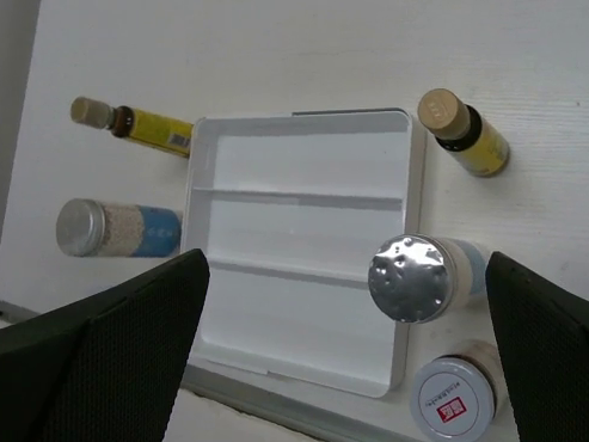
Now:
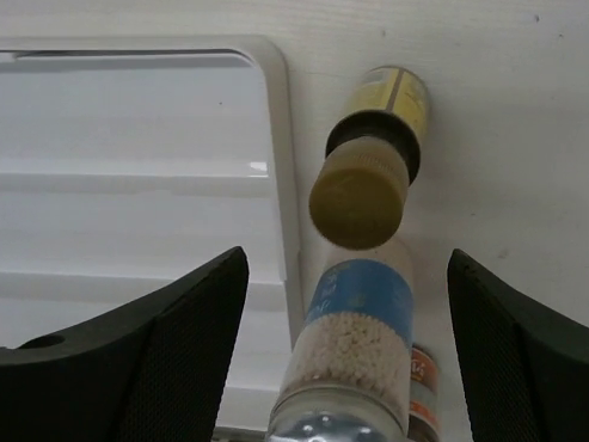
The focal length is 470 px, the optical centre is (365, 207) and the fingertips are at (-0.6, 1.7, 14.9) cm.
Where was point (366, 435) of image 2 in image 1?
[431, 252]
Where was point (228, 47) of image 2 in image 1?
[397, 106]
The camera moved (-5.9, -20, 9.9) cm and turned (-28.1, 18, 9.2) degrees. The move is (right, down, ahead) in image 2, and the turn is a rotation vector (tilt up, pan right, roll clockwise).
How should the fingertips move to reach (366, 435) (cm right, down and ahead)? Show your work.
In image 1: (431, 252)
Lens distortion: small
Corrected for the turn = (431, 252) rotated by (28.1, -18, -9.2) degrees = (266, 10)
Parallax in y = 10 - 435 = -425 px
Pixels from centre = 10 - 207 = -197 px
Depth = (focal length * move down - pixels from centre * move ahead) / parallax = (470 * (-20) - (-197) * 9.9) / (-425) = (-9400 - (-1950.3)) / (-425) = -7449.7 / (-425) = 17.5 cm
Right of the camera = (x - centre x) * depth / focal length = (366 - 365) * 17.5 / 470 = 0.0 cm
Down from the camera = (y - centre y) * depth / focal length = (435 - 207) * 17.5 / 470 = 8.5 cm
From the fingertips = (right, down, depth) - fingertips = (0.0, 8.5, 17.5) - (-0.6, 1.7, 14.9) = (0.6, 6.8, 2.6) cm
Is that point where the fingertips would close? no
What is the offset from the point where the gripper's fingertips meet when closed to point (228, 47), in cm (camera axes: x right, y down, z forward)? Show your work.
In image 1: (397, 106)
Lens distortion: small
Corrected for the turn = (397, 106) rotated by (28.1, -18, -9.2) degrees = (185, -194)
Parallax in y = -194 - 47 = -241 px
Pixels from centre = -194 - 207 = -401 px
Depth = (focal length * move down - pixels from centre * move ahead) / parallax = (470 * (-20) - (-401) * 9.9) / (-241) = (-9400 - (-3969.9)) / (-241) = -5430.1 / (-241) = 22.5 cm
Right of the camera = (x - centre x) * depth / focal length = (228 - 365) * 22.5 / 470 = -6.6 cm
Down from the camera = (y - centre y) * depth / focal length = (47 - 207) * 22.5 / 470 = -7.7 cm
From the fingertips = (right, down, depth) - fingertips = (-6.6, -7.7, 22.5) - (-0.6, 1.7, 14.9) = (-6.0, -9.4, 7.6) cm
Is that point where the fingertips would close? no
